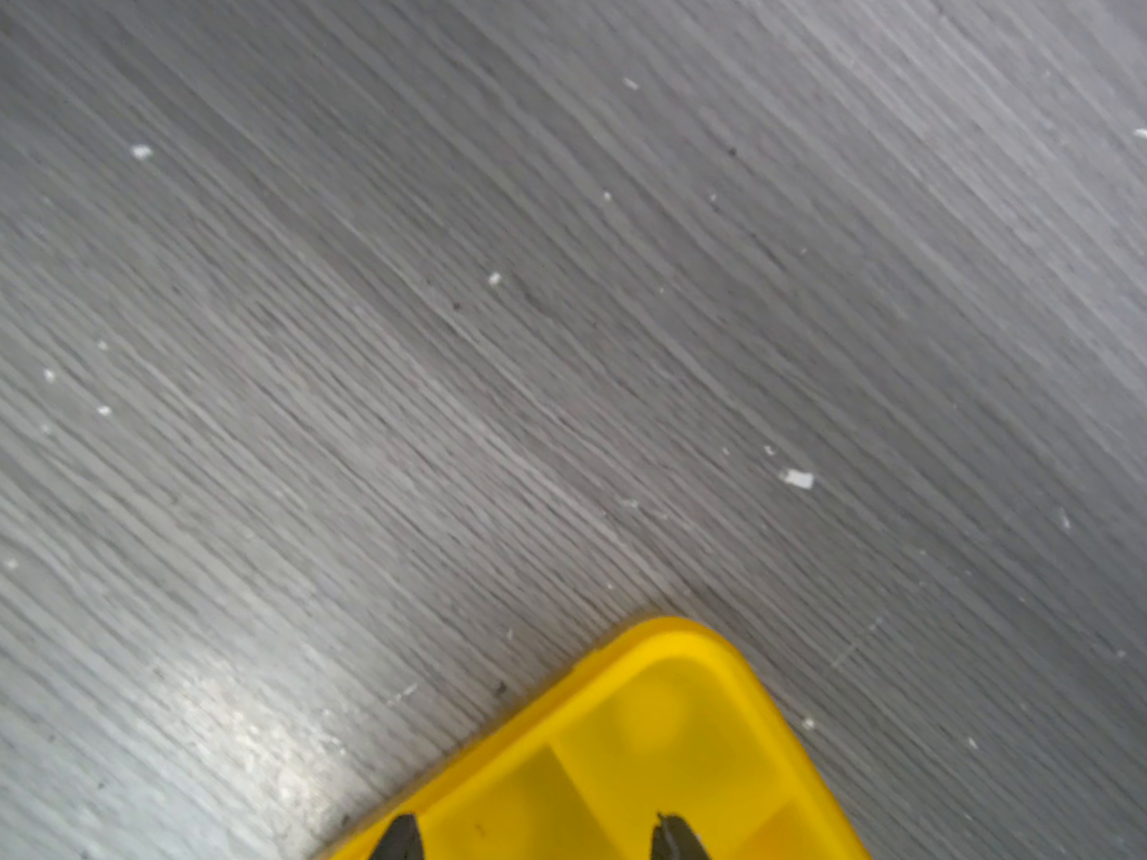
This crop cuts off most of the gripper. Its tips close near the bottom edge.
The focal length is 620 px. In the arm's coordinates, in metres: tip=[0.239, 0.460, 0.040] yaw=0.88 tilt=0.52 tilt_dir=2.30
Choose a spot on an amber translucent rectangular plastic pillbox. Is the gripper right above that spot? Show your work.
Amber translucent rectangular plastic pillbox: at (704, 765)
Where the gripper would land: (558, 811)
Gap right in the image ≈ 0.026 m
Gap up in the image ≈ 0.007 m
Image right, in the arm's axes = (cos(yaw), sin(yaw)) = (cos(0.88), sin(0.88)) = (0.637, 0.771)
Image up, in the arm's axes = (-sin(yaw), cos(yaw)) = (-0.771, 0.637)
Move = gap right × image right + gap up × image up = 0.026 × (0.637, 0.771) + 0.007 × (-0.771, 0.637) = (0.011, 0.025) m
Goal = tip + move = (0.239, 0.460) + (0.011, 0.025) = (0.250, 0.485) m
Distance to move = √(0.011² + 0.025²) = 0.027 m
Lined up (within 0.02 m)? 0.027 ≥ 0.02, so no
